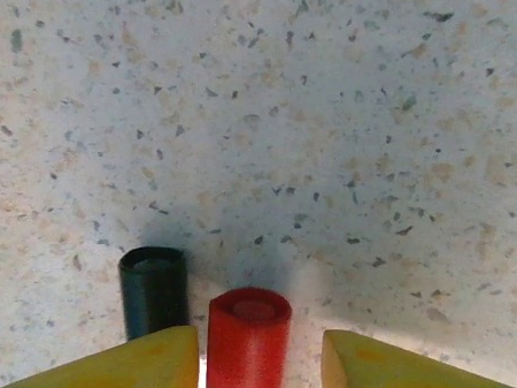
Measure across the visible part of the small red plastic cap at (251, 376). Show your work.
Real size ~ 1.6 cm
Edge pixels: (206, 374), (282, 378)
Size in pixels = sqrt((282 - 206)**2 + (378 - 374)**2) = 76 px
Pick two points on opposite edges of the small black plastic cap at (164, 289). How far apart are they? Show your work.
Real size ~ 1.5 cm
Edge pixels: (121, 295), (188, 287)
Size in pixels = sqrt((188 - 121)**2 + (295 - 287)**2) = 67 px
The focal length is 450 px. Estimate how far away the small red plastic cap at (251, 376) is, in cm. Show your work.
Depth = focal length * real size / size in pixels = 450 * 1.6 / 76 = 9.5 cm
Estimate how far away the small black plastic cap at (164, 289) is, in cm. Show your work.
Depth = focal length * real size / size in pixels = 450 * 1.5 / 67 = 10.1 cm
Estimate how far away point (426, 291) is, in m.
0.095
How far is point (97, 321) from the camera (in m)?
0.118
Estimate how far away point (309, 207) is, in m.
0.098
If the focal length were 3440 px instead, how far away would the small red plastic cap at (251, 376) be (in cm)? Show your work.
Depth = focal length * real size / size in pixels = 3440 * 1.6 / 76 = 72.4 cm
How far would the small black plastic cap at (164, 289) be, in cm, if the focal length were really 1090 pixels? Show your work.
Depth = focal length * real size / size in pixels = 1090 * 1.5 / 67 = 24.4 cm
